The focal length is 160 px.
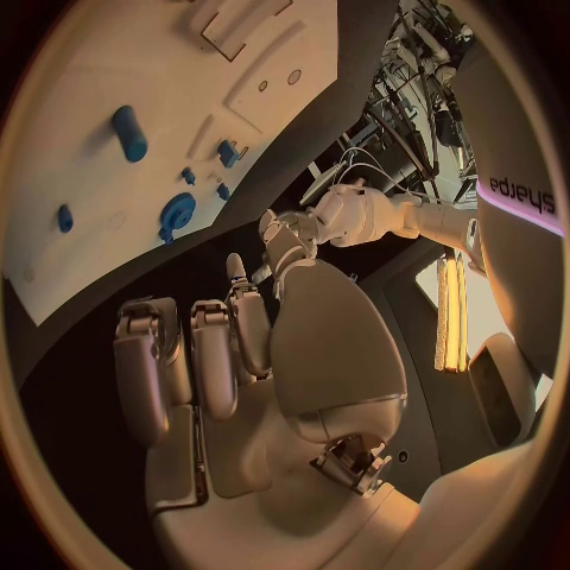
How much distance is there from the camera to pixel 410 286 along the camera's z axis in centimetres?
190.7

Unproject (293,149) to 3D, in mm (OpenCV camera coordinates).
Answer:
(36, -291, 368)

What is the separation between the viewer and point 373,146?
1130 millimetres

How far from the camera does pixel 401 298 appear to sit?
1897mm

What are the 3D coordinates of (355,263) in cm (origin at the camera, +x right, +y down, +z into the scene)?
(135.6, -32.3, 269.8)

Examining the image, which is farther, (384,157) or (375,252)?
(375,252)

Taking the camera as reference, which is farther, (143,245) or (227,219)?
(227,219)

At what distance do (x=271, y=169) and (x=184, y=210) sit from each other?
26.8 cm

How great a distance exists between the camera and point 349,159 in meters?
1.167

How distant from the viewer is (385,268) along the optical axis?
2579mm

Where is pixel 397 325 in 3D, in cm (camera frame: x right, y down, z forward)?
(148.9, 41.5, 170.3)

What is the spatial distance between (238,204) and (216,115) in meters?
0.307

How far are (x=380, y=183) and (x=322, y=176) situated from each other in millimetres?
590

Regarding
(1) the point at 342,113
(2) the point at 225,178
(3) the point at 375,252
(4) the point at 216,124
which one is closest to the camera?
(4) the point at 216,124

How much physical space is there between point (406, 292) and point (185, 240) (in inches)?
101.54

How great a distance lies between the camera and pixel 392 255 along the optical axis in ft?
8.701

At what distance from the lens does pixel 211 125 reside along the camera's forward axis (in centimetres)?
13.2

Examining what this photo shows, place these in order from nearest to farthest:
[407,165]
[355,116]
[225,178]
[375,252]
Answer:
[225,178] < [355,116] < [407,165] < [375,252]

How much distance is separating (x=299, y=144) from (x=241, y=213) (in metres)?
0.262

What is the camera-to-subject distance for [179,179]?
171mm

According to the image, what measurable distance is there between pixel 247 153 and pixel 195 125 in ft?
0.425

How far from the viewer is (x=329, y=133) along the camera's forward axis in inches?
16.70

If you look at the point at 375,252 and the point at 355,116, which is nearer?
the point at 355,116
